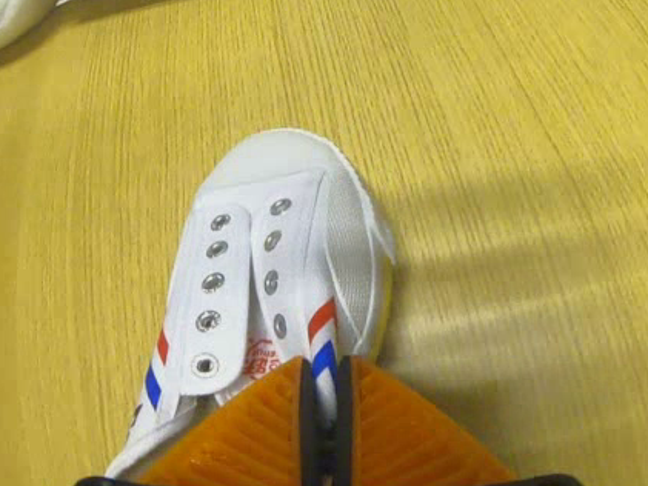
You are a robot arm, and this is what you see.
Do you have the wooden table in sight?
Answer: Yes.
